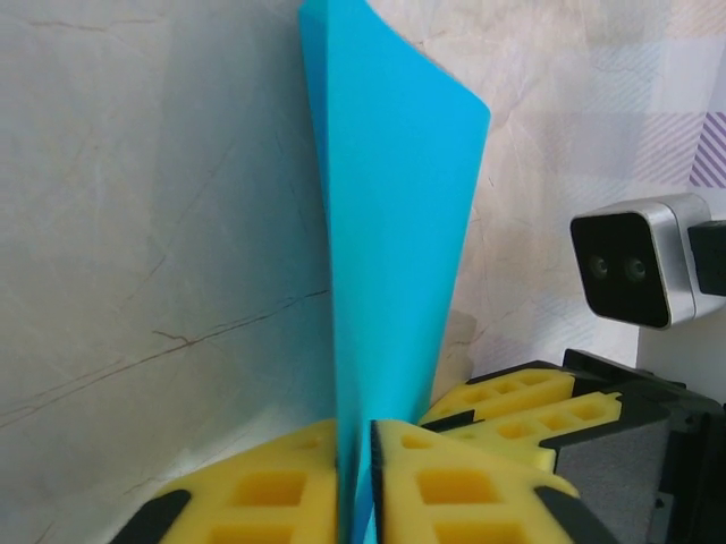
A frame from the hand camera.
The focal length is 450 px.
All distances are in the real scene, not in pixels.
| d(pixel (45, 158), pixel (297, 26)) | 2.0 inches |
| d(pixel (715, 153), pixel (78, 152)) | 25.8 inches |
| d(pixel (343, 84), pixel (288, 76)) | 0.5 inches |
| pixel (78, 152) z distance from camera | 2.5 inches |
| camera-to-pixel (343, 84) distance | 3.6 inches |
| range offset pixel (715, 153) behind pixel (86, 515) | 17.3 inches |
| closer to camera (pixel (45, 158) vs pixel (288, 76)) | pixel (45, 158) |
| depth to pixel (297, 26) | 3.4 inches |
